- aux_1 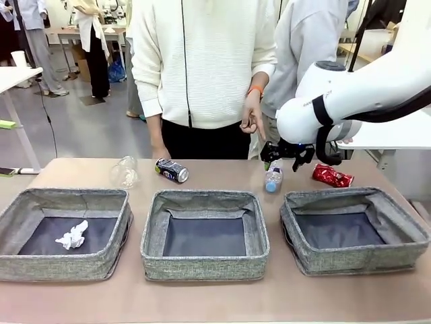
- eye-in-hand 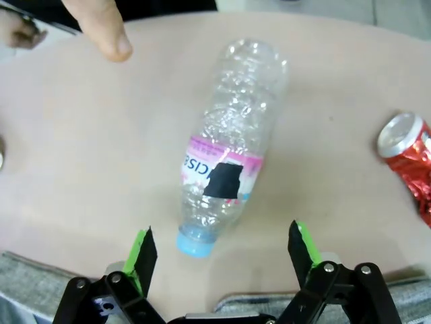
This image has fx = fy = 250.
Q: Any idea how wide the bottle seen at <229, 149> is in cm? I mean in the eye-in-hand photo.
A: 5.4cm
